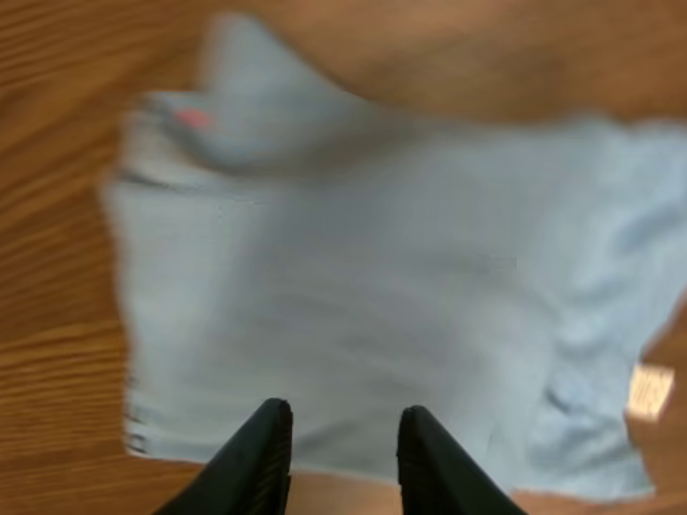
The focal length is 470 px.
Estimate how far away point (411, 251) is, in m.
0.222
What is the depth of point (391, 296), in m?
0.230
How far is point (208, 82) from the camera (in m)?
0.206
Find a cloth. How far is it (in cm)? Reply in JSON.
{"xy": [447, 265], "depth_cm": 22.3}
